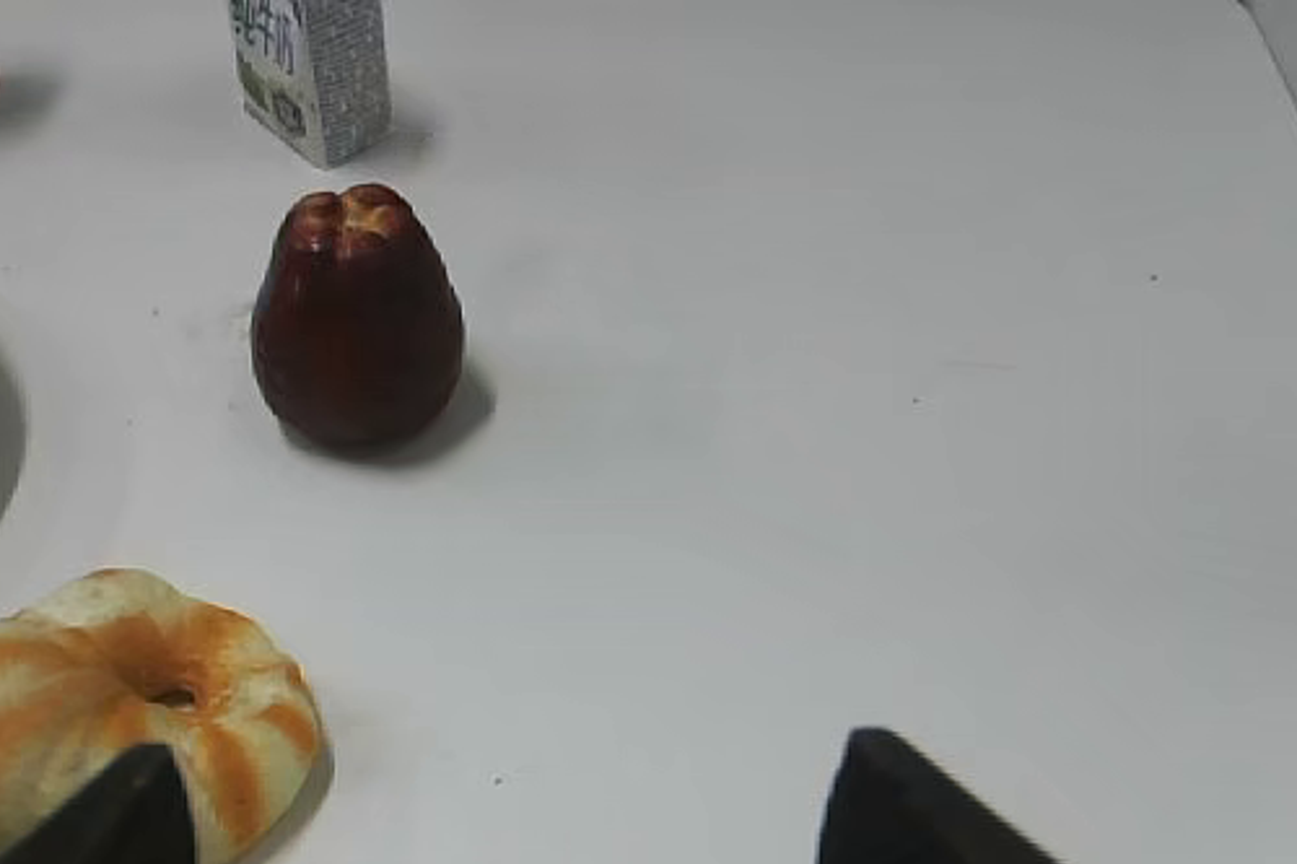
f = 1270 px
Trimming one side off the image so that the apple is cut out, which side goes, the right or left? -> Left.
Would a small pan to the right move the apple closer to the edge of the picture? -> Yes.
